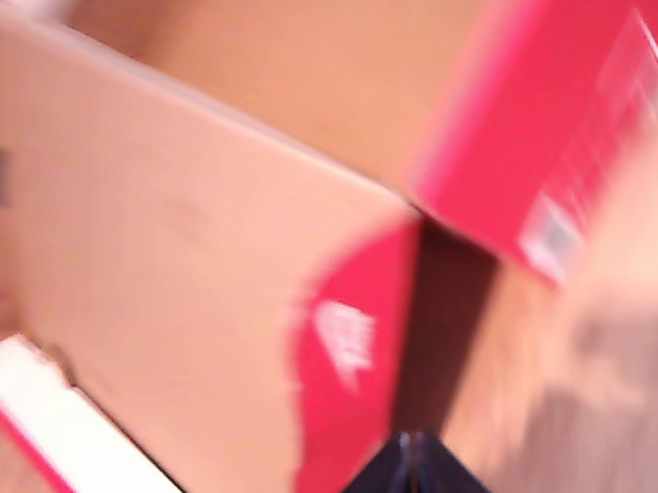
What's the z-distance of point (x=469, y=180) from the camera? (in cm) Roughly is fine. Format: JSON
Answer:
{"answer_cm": 20}
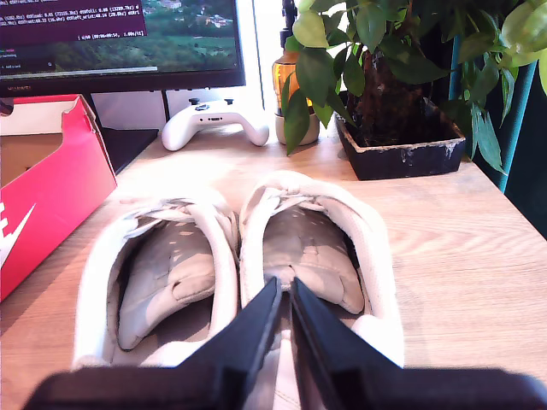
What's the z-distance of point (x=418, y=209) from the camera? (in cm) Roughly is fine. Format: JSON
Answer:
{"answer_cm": 39}
